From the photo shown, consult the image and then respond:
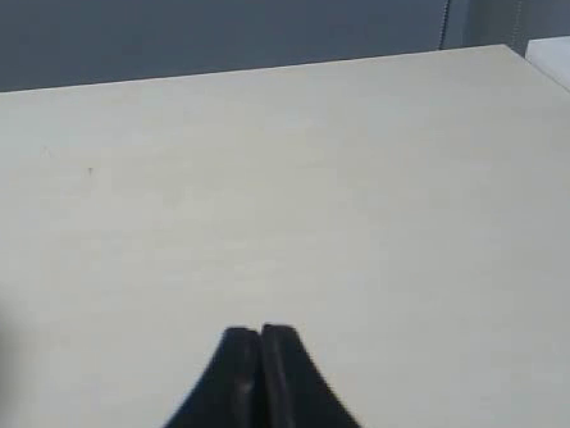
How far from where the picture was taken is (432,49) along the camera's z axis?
1032mm

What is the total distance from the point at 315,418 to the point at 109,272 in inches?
13.94

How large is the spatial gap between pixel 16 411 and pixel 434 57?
0.56 metres

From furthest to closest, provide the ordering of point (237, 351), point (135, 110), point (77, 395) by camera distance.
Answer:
point (135, 110) > point (77, 395) > point (237, 351)

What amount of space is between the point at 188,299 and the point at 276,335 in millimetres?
290

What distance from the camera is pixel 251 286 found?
404 millimetres

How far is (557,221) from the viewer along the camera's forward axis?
1.498 feet

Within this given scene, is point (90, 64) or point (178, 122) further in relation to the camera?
point (90, 64)

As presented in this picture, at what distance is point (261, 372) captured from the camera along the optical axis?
0.316 ft

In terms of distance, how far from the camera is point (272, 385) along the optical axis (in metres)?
0.09

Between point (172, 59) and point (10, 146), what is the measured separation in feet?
1.25

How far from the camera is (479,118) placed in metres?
0.58

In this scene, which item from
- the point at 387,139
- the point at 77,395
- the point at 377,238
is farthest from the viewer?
the point at 387,139

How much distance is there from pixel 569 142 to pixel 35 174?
44.8cm

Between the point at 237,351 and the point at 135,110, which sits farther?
the point at 135,110

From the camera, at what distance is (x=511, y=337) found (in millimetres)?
368

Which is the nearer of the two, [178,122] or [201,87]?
[178,122]

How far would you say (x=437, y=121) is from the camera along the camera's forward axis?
582mm

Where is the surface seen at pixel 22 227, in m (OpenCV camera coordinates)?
(-0.192, 0.010, 0.458)

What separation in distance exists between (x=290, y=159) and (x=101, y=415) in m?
0.27

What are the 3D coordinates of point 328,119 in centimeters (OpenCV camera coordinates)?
(4.1, -8.8, 58.8)

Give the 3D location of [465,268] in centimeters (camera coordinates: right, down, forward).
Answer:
(11.7, 3.5, 41.7)

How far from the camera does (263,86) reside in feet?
2.14
